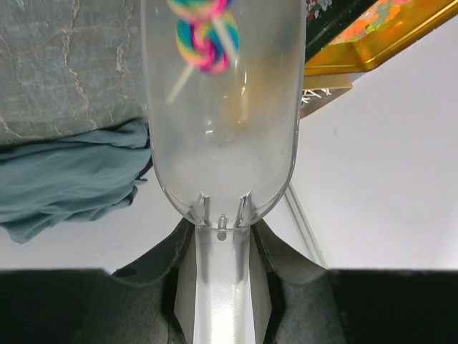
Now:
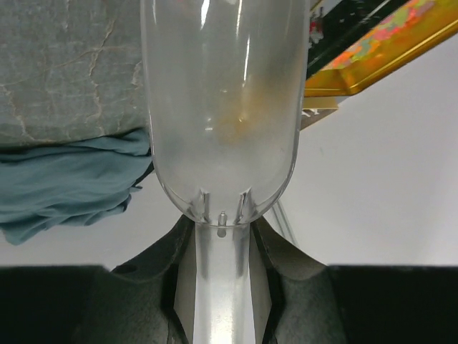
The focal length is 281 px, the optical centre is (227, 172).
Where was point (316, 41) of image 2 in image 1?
[324, 9]
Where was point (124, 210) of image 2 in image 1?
[130, 203]
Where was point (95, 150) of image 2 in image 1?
[89, 144]
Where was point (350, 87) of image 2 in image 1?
[365, 62]
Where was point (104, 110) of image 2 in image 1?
[91, 101]
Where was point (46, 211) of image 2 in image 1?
[48, 208]
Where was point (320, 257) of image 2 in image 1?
[336, 245]
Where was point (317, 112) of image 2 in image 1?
[329, 93]
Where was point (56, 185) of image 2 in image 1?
[52, 183]
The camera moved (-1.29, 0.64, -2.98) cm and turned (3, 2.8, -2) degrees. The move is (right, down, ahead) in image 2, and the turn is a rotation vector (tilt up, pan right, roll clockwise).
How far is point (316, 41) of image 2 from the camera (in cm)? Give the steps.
Same point in image 1: (324, 9)
Lens distortion: small
Without the rotation = (324, 9) rotated by (-3, -2.8, 2) degrees = (312, 33)
Shift in y = 33 - 41 = -8 px, too small to triangulate
Depth by eye: about 27.1 cm
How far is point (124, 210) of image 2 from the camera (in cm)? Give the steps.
Same point in image 1: (130, 203)
Lens distortion: small
Without the rotation = (130, 203) rotated by (-3, -2.8, 2) degrees = (112, 215)
Shift in x = 112 - 124 = -12 px
Pixels from centre = 112 - 227 = -115 px
Depth = (focal length * move right - pixels from centre * move ahead) / shift = (281 * (-1.29) - (-115) * (-2.98)) / (-12) = (-362.49 - 342.7) / (-12) = -705.19 / (-12) = 58.8 cm
